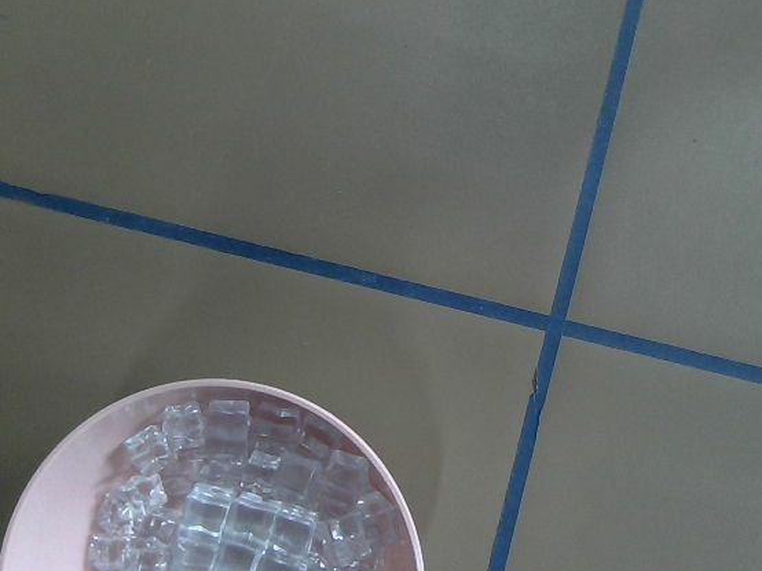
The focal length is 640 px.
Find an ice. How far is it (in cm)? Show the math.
Pixel: (147, 446)
Endpoints: (137, 432), (160, 468)
Span in the image = √((160 - 137)² + (468 - 432)²) = 43 px
Physical span ≈ 2.3 cm
Distance = focal length · physical span / span in the image = 640 · 2.3 / 43 = 34.2 cm
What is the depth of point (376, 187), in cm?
40.2
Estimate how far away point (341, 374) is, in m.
0.398
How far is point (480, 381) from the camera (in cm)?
39.9
